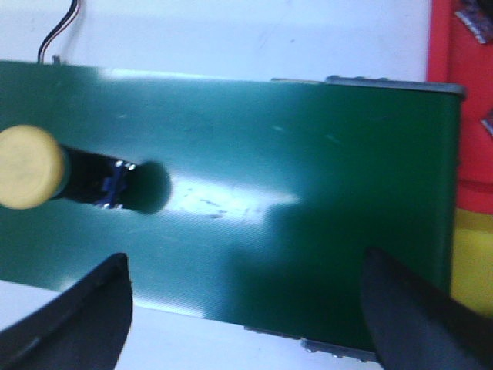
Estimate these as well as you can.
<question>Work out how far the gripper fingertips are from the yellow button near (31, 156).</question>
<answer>0.108 meters</answer>
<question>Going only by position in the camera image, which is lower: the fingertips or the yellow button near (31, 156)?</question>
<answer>the fingertips</answer>
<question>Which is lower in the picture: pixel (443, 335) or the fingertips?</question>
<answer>pixel (443, 335)</answer>
